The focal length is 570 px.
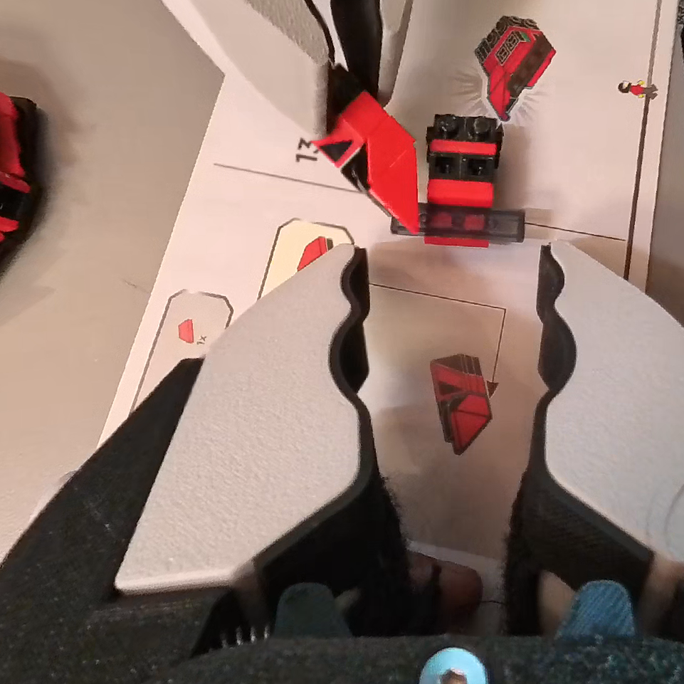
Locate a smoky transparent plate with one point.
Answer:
(500, 222)

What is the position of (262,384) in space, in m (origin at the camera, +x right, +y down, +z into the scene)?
(-0.011, 0.006, 0.093)

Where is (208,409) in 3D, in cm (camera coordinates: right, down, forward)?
(-1.8, 0.9, 9.0)

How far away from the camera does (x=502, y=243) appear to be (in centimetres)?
14.6

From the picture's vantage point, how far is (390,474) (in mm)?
141

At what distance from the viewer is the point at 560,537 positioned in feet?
0.233

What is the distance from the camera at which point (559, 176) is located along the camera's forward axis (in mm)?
146

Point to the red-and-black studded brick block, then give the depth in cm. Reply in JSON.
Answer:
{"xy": [460, 177], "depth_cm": 13.3}

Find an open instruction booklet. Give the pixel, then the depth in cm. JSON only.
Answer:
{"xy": [577, 18], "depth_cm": 15.4}

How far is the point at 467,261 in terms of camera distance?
0.147 m

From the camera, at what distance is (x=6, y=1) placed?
0.188 meters

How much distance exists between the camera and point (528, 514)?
8.0cm

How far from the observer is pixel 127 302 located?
0.162 metres

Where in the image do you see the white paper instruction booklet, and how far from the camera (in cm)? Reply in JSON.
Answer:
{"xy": [577, 62], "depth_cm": 15.1}
